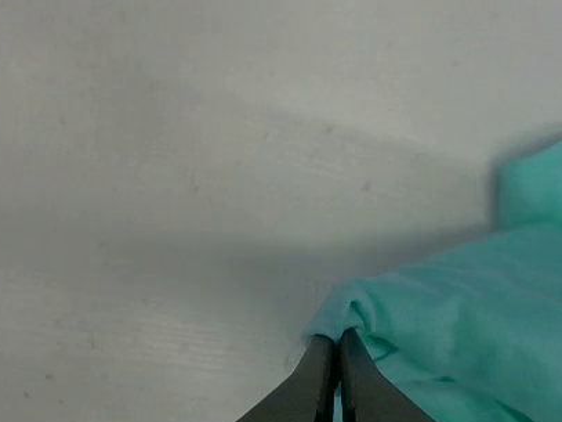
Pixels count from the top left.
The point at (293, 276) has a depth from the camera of 13.3 in.
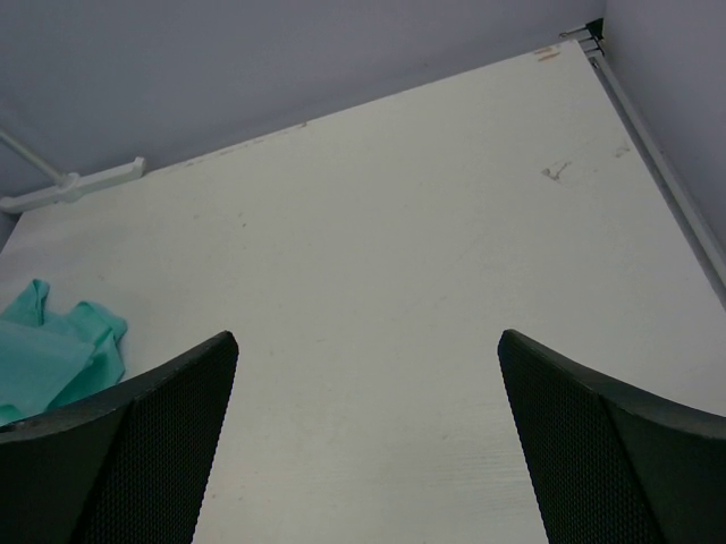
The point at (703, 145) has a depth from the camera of 18.5 in.
